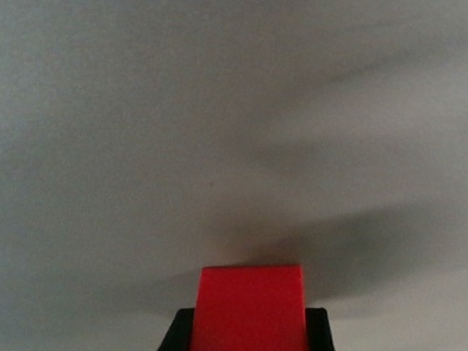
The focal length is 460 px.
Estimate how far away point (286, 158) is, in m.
0.135
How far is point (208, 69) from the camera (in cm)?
11.7
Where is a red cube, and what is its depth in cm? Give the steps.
Pixel: (250, 340)
Edges: (190, 341), (306, 339)
Size in pixels = √((306 − 190)² + (341 − 339)²) = 116 px
True size ≈ 3.5 cm
Distance = focal length × true size / size in pixels = 460 × 3.5 / 116 = 13.9 cm
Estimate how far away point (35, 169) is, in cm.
13.4
